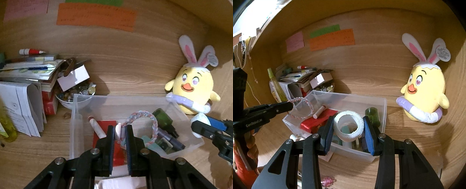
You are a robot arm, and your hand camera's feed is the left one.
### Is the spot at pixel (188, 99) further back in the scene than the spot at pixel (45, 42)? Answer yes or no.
yes

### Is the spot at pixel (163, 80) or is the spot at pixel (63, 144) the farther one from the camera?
the spot at pixel (163, 80)

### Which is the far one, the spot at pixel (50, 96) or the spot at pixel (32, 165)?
the spot at pixel (50, 96)

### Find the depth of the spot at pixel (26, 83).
~15.6cm

